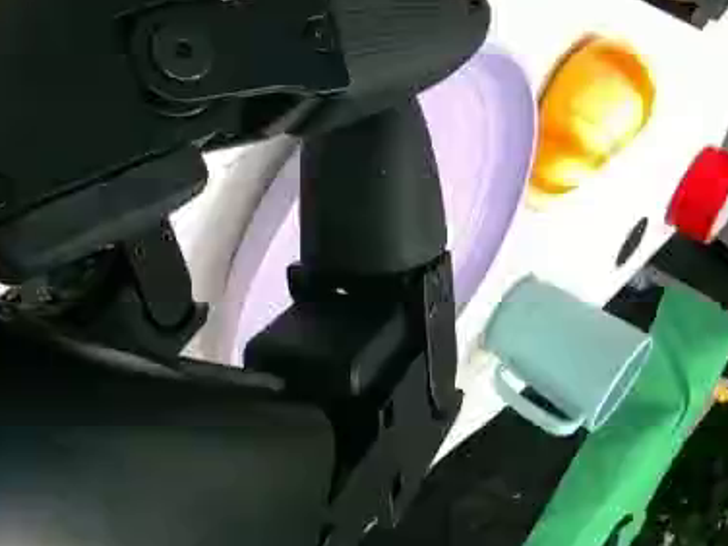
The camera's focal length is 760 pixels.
Next: the point at column 113, row 107 or the point at column 670, row 326, which is closer to the camera? The point at column 113, row 107 sits closer.
Is the plate at pixel column 498, row 153 farther from the camera than the mug at pixel column 558, row 359, or is it the other way around? That would be the mug.
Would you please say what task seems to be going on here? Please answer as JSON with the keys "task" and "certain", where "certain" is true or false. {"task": "a robot gripper appears to be reaching over a table of household items, perhaps to handle one of them", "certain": false}
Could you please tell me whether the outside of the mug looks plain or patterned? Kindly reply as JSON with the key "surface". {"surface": "plain"}
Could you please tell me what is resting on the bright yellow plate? The plate is actually pale purple rather than bright yellow, and no item can be clearly seen resting on it.
Say the depth of the point at column 674, row 270. Close to 1.51 metres.
